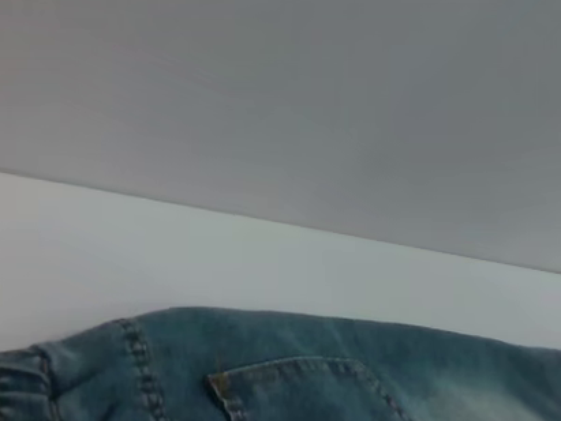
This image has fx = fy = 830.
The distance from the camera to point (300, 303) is 460 mm.
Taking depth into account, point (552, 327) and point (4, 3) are 465 mm apart.
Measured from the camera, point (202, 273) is 430 mm away.
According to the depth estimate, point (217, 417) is 349 mm from the camera.
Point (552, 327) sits 631 mm from the camera.
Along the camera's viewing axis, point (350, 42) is 401 mm out.
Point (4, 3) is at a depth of 325 mm.
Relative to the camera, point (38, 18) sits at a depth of 335 mm.
